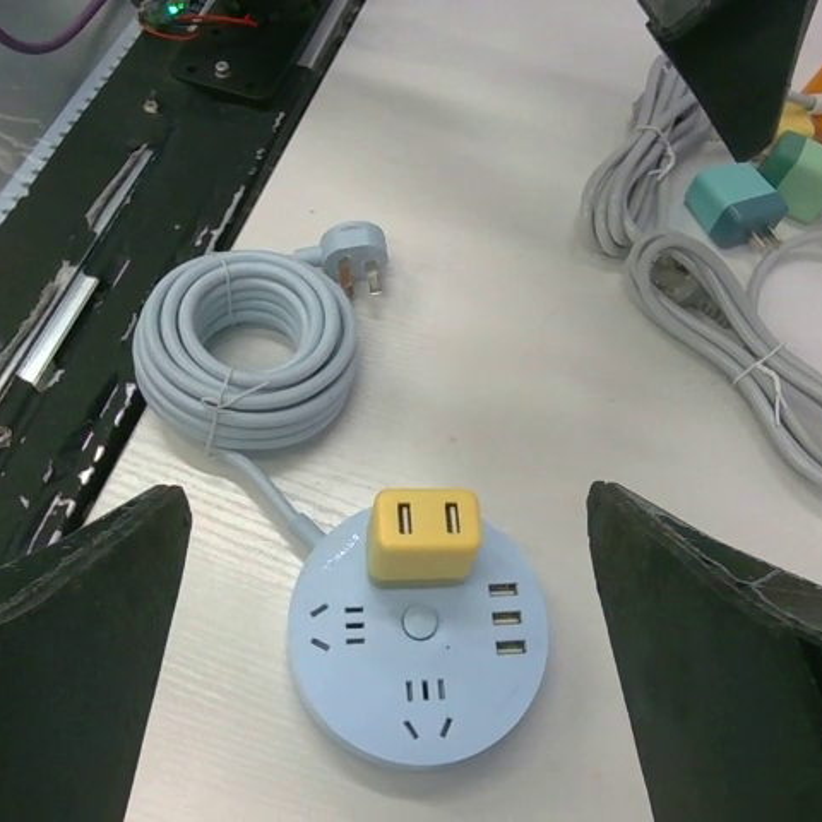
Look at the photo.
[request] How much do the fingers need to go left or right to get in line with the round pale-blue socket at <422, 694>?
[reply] Right: 13 mm.
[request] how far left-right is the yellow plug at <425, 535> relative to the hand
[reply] Right: 14 mm.
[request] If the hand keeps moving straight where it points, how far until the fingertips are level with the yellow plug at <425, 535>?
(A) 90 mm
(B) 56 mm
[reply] B
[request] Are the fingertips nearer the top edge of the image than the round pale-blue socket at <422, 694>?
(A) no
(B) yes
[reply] B
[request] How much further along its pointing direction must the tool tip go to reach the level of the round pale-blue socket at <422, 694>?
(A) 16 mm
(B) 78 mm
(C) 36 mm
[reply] A
